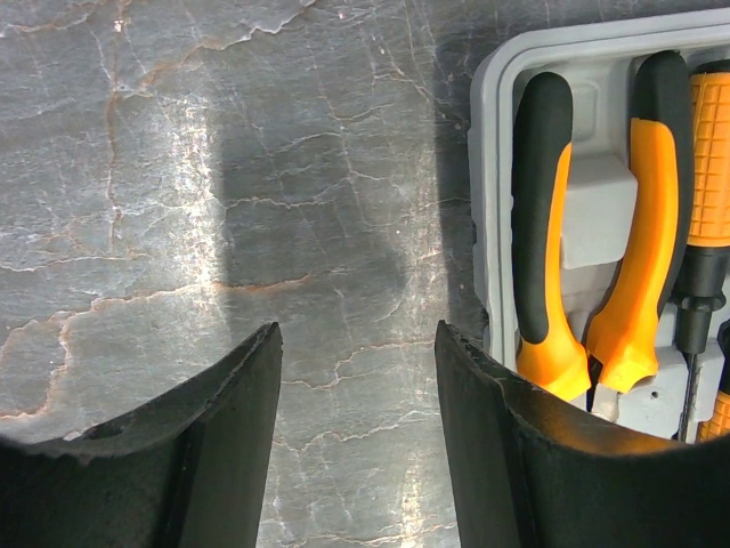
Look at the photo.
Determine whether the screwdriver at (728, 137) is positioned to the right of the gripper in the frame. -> yes
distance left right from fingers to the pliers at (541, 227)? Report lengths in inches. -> 2.1 inches right
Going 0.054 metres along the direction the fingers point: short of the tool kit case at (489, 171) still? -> no
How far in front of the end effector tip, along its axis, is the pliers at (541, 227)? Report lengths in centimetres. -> 2.3 centimetres
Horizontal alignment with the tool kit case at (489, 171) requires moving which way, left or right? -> right
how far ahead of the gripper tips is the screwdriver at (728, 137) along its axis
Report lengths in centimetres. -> 4.4 centimetres
